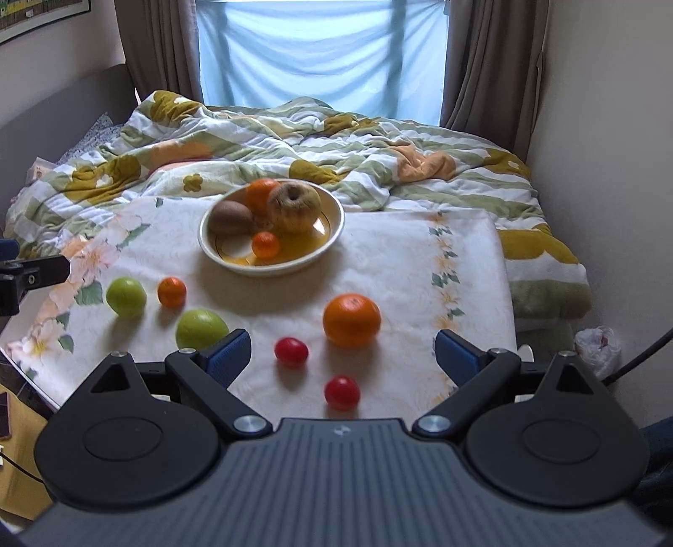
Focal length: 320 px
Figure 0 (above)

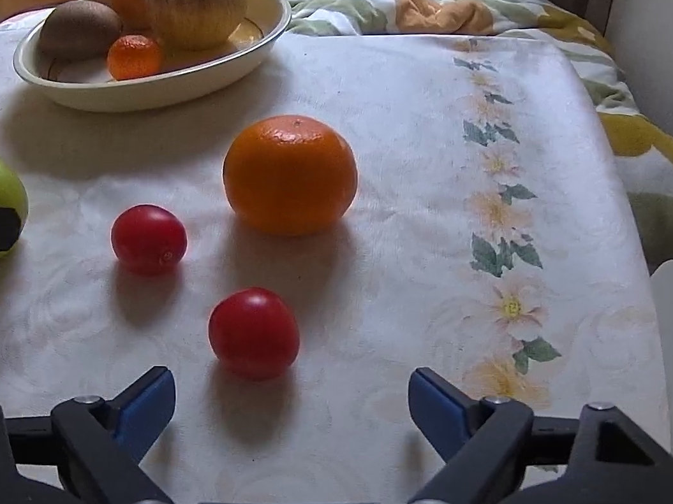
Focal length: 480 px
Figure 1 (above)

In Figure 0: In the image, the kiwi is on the left.
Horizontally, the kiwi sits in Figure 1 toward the left.
